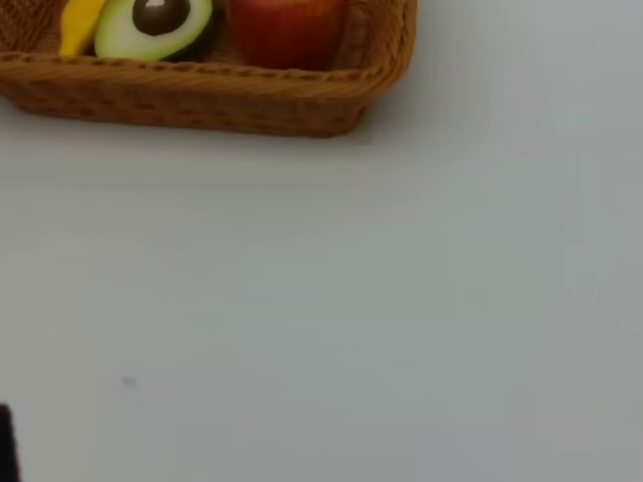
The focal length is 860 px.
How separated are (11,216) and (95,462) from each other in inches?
6.98

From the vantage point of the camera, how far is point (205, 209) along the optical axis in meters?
0.528

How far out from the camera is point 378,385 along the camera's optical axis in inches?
17.66

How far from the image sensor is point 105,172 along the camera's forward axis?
0.547 meters

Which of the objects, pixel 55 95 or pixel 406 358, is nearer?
pixel 406 358

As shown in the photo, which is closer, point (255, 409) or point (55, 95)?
point (255, 409)

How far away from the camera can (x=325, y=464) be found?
41.9 cm

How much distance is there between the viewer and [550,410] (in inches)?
17.38

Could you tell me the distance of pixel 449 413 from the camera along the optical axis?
43.9 centimetres

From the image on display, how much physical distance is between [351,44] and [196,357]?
0.285 m

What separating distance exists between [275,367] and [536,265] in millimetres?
167

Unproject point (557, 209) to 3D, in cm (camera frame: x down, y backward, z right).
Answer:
(-2.0, -53.4, 14.7)

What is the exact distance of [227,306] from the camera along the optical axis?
1.573 ft

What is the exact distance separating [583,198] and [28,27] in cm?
40.8

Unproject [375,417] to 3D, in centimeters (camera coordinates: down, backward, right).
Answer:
(8.9, -43.6, 2.7)

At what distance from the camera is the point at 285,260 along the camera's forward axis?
1.652 ft

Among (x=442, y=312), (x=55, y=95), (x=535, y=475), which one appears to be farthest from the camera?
(x=55, y=95)

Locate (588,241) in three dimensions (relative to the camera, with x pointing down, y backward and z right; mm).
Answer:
(0, -518, 161)

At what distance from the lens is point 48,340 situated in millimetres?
463

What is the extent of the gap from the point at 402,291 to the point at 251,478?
13.9cm

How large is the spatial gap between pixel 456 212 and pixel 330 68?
154mm

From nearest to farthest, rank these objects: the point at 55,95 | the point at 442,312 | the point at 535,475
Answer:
1. the point at 535,475
2. the point at 442,312
3. the point at 55,95
